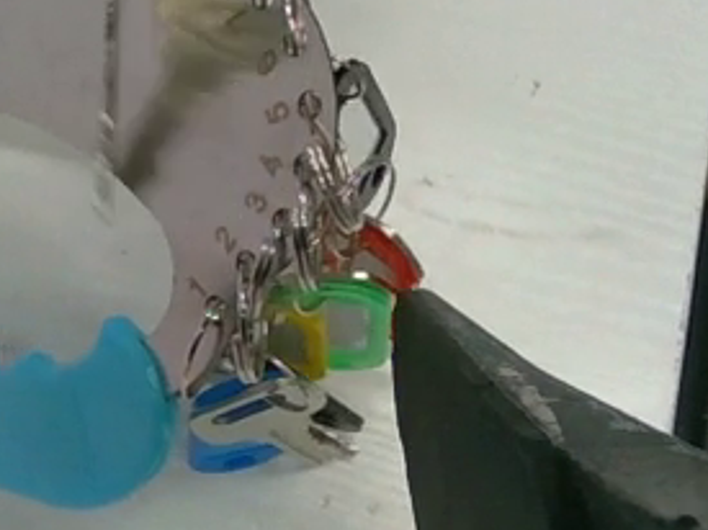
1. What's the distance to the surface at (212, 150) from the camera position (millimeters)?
~154 mm
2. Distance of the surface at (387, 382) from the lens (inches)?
~9.2 in
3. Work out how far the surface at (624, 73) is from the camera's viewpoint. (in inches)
~10.6 in
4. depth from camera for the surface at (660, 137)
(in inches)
~10.3 in
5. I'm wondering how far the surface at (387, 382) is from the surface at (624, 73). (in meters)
~0.104 m
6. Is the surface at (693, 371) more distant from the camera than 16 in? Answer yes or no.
no
